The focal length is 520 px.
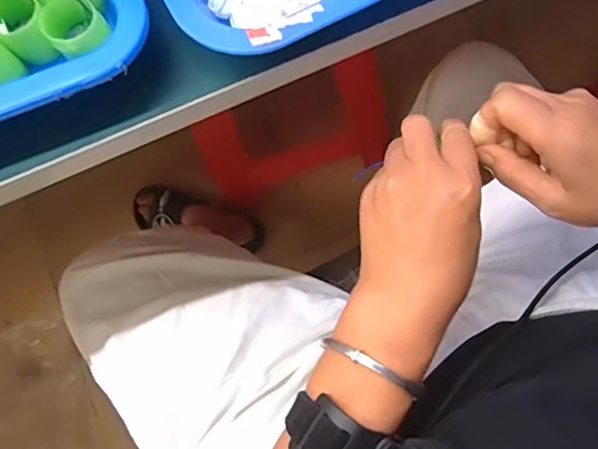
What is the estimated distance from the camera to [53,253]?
1185 millimetres

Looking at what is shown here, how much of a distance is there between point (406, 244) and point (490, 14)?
1.01 metres

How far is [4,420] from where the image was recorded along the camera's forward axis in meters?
1.05

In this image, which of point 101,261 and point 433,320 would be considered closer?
point 433,320

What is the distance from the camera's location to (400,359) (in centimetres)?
27.7

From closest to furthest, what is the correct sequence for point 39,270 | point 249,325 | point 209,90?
point 209,90 < point 249,325 < point 39,270

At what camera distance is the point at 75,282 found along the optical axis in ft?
1.86

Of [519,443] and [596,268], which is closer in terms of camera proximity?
[519,443]

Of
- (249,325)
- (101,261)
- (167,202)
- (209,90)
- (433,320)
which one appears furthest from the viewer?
(167,202)

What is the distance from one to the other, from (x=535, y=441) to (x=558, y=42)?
1.06 meters

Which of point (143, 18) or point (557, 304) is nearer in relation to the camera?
point (143, 18)

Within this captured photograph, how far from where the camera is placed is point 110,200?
123.1cm

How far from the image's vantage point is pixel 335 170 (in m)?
1.06

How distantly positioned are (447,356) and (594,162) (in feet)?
0.63

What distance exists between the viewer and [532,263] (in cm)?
43.5

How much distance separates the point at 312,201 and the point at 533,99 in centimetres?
81.1

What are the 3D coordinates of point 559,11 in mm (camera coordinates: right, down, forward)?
(547, -448, 1013)

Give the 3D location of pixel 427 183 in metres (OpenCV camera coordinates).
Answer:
(0.073, -0.023, 0.285)

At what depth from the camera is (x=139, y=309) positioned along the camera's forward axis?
53.7 cm

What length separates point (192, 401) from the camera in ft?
1.58

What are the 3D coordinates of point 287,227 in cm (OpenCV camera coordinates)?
(-1.9, 0.7, 109.1)

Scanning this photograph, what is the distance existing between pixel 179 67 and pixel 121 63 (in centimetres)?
4.6

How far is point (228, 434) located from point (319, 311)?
14.1cm
